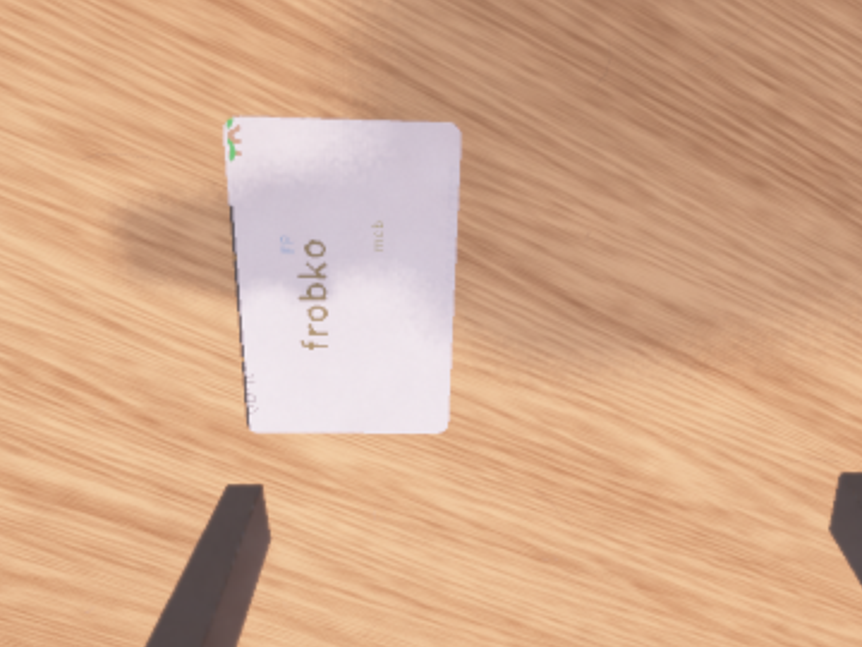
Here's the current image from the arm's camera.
How far does the TCP still need to travel forward to reach the level of the card near (343, 271)? Report lengths in cm. Round it. 8
What's the remaining forward stroke to pixel (168, 348)? Report lengths in cm. Round it. 8
By how much, and which way, is the card near (343, 271) off to the side of the gripper? Report lengths in cm. Round it. Use signs: + is right. -4
Could you work out how far sideways the hand has to go to line up with pixel (168, 348)? Report lengths in cm. Round it. Positive means right. -9
